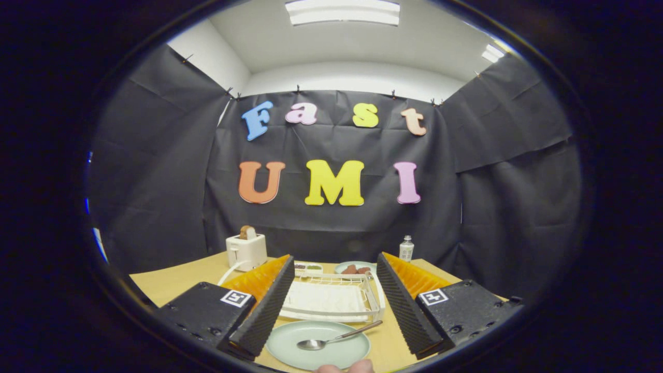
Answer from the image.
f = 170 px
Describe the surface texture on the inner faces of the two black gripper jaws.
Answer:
Ridged, with fine parallel grooves
Point column 254, row 227 is it farther from camera than point column 371, row 153?
Answer:
no
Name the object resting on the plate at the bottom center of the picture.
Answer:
A metal spoon
Can you tell if the toaster seen at column 246, row 250 is closer to the camera than point column 390, row 148?
Answer:
yes
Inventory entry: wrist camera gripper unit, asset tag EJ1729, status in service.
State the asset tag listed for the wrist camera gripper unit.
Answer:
EJ1729
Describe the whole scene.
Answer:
A fisheye view shows a light wooden table holding a pale plate with a utensil on it, a rack or tray, a white toaster with bread, and a small bottle. Two gripper jaws with orange parts and black-and-white markers reach in from the sides. Black cloth hangs behind the table, with colorful letters spelling "Fast UMI".
